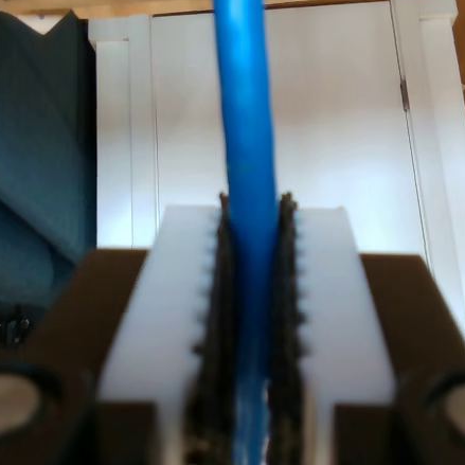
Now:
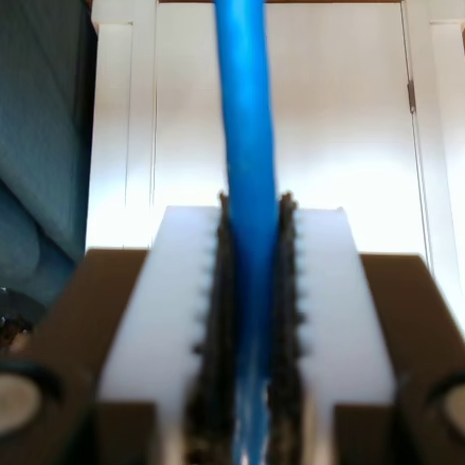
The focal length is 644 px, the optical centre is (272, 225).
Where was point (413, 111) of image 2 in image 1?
[407, 109]
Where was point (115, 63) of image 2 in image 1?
[115, 79]
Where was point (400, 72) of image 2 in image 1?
[393, 71]
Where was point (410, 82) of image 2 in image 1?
[403, 80]
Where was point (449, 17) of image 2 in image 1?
[438, 12]
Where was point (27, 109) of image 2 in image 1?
[30, 141]
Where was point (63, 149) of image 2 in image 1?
[68, 171]
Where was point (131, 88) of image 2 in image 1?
[132, 103]
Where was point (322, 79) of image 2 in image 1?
[316, 83]
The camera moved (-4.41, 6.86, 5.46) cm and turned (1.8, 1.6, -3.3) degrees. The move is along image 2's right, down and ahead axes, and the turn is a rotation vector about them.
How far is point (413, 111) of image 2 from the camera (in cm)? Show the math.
In image 1: (407, 109)
Lens distortion: small
Corrected for the turn = (407, 109) rotated by (-1.8, -1.6, 3.3) degrees = (394, 138)
Parallax in y = 138 - 111 = 27 px
Pixels from centre = 138 - 225 = -87 px
Depth = (focal length * move down - pixels from centre * move ahead) / parallax = (644 * 6.86 - (-87) * 5.46) / 27 = (4417.84 - (-475.02)) / 27 = 4892.86 / 27 = 181.2 cm
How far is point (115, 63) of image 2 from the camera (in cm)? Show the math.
In image 1: (115, 79)
Lens distortion: small
Corrected for the turn = (115, 79) rotated by (-1.8, -1.6, 3.3) degrees = (105, 90)
Parallax in y = 90 - 63 = 27 px
Pixels from centre = 90 - 225 = -135 px
Depth = (focal length * move down - pixels from centre * move ahead) / parallax = (644 * 6.86 - (-135) * 5.46) / 27 = (4417.84 - (-737.1)) / 27 = 5154.94 / 27 = 190.9 cm
